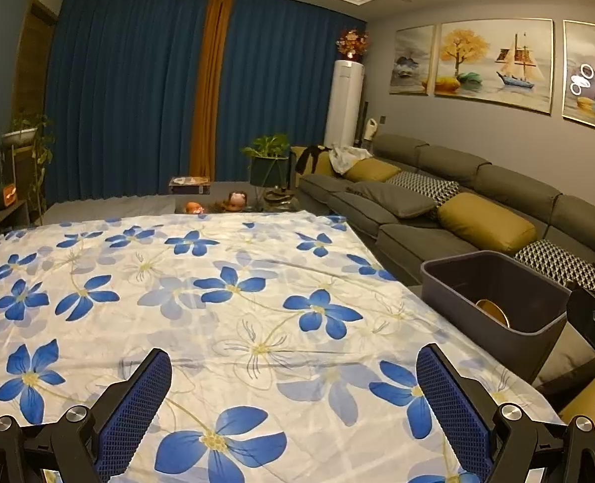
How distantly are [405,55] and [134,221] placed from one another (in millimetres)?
3195

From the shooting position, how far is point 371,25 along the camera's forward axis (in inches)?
120.61

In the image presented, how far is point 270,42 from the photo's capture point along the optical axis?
2878 mm

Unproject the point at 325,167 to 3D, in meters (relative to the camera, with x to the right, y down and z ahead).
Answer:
(0.271, -0.724, 2.879)

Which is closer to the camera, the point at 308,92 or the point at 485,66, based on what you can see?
the point at 485,66

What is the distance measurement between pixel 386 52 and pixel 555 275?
2.980 metres

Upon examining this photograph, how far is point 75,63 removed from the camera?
2.137 meters

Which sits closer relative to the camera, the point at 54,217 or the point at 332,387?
the point at 332,387

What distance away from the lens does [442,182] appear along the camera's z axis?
1.972m

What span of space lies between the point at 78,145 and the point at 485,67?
12.801 feet

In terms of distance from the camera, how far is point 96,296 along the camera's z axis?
339mm

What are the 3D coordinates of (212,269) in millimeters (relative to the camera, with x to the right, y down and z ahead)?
(-130, 41, 450)

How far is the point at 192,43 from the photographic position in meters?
2.590

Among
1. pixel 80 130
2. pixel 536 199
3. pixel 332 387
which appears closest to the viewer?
pixel 332 387

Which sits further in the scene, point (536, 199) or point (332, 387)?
point (536, 199)

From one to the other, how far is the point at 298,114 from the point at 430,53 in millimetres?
1664

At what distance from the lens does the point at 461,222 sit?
1689 mm

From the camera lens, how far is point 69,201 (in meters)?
2.673

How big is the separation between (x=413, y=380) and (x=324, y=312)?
0.479ft

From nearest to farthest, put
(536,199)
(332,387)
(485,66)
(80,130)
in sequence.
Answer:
(332,387)
(536,199)
(485,66)
(80,130)

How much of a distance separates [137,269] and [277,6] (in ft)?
11.779

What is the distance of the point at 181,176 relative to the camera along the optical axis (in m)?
3.113

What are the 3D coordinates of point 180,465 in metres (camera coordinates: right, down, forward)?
(-0.087, 0.163, 0.166)
